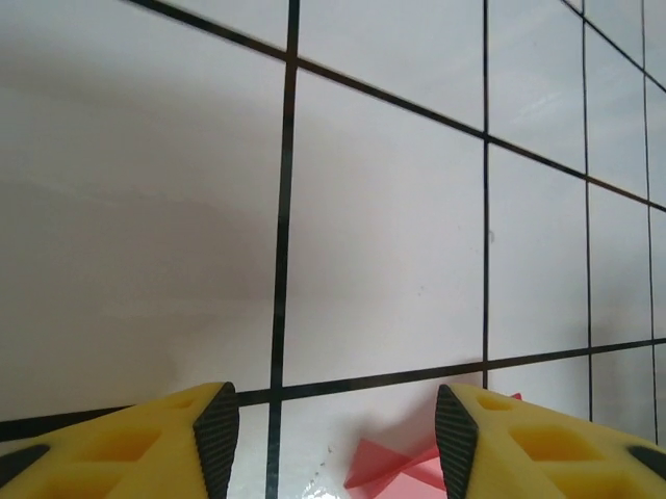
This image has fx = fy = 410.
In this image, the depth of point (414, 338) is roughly 150 millimeters.
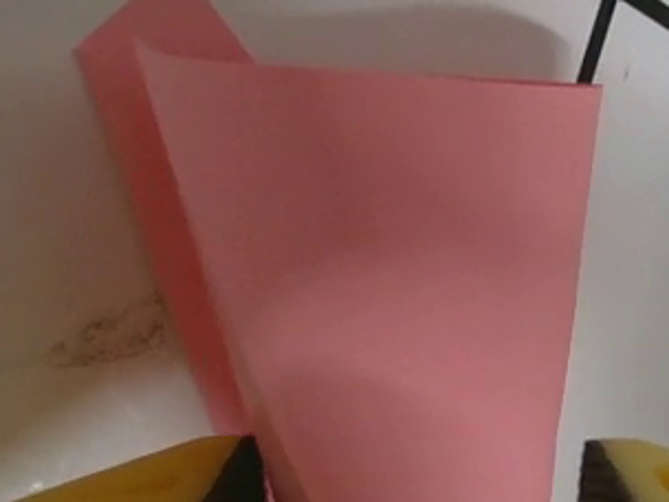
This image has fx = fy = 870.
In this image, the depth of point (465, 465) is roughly 135 millimeters.
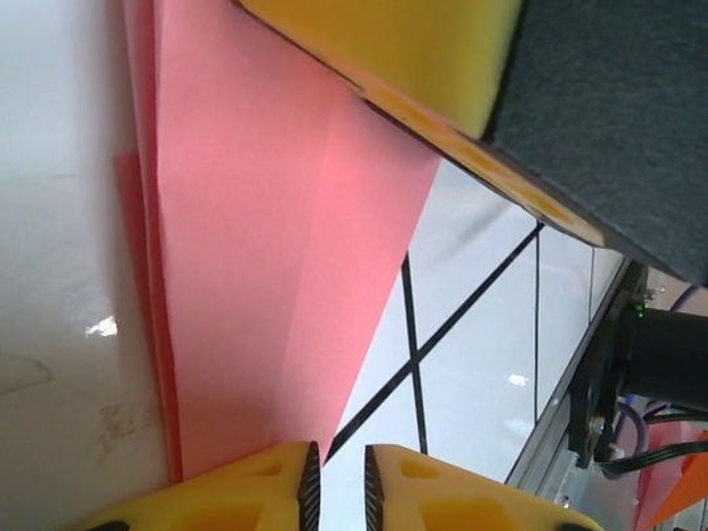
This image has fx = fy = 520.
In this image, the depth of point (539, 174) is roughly 55 millimeters.
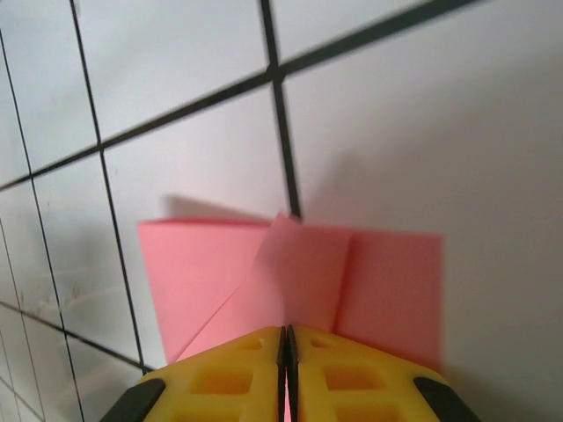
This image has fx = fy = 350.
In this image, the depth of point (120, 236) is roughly 150 millimeters.
